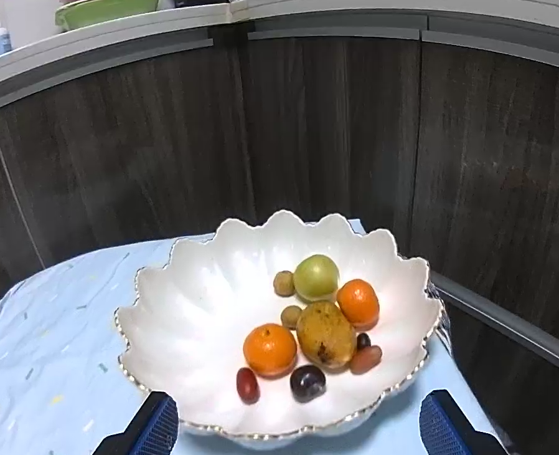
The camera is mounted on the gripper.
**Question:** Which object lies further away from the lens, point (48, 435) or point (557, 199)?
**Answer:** Point (557, 199)

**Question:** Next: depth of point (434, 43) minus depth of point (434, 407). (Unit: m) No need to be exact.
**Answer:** Approximately 0.29 m

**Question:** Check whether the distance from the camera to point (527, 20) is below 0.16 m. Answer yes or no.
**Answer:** No

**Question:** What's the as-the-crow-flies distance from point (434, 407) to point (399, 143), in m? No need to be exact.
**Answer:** Approximately 0.43 m

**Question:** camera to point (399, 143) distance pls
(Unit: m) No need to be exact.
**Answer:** Approximately 0.48 m

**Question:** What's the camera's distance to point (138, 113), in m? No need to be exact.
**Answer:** Approximately 0.60 m

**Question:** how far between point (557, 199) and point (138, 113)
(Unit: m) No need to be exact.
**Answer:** Approximately 0.61 m

